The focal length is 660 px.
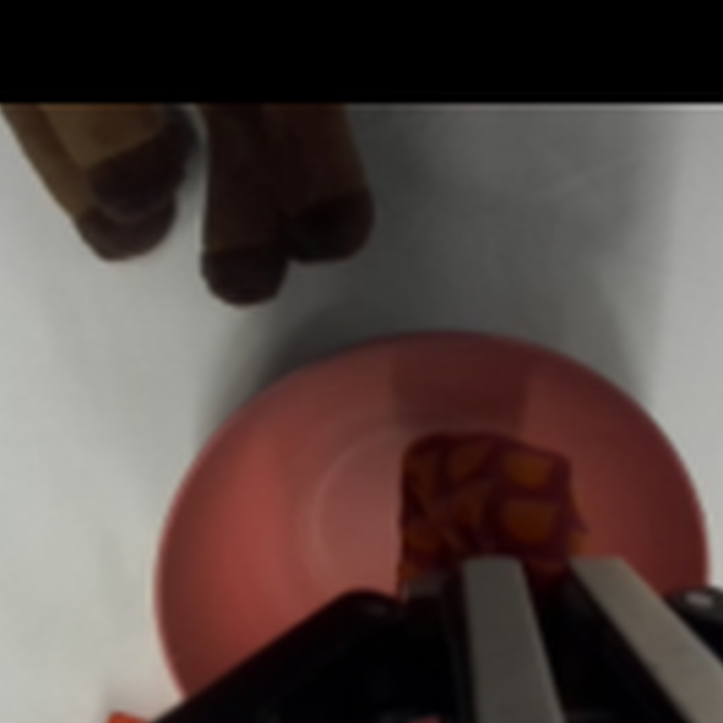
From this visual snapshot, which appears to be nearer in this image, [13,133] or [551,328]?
[13,133]

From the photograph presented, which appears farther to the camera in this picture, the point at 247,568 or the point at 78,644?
the point at 78,644

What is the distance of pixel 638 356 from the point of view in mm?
250

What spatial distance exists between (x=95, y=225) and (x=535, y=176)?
0.485ft

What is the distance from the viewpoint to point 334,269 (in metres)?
0.241

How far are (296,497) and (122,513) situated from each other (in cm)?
7.0

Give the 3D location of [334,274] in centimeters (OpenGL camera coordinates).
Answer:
(-1.0, 3.0, -24.2)

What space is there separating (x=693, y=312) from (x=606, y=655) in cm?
19.0

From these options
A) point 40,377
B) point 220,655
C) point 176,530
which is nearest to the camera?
point 176,530

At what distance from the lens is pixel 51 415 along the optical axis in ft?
0.808

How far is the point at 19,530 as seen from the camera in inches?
9.97

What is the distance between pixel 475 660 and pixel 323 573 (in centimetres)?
18.0

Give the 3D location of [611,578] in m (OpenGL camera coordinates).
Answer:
(0.042, -0.036, -0.105)

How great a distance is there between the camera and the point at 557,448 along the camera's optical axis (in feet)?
0.762

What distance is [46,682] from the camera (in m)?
0.265

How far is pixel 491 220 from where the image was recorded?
241mm

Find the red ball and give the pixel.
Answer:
(481, 497)

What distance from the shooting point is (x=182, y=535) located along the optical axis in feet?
0.639
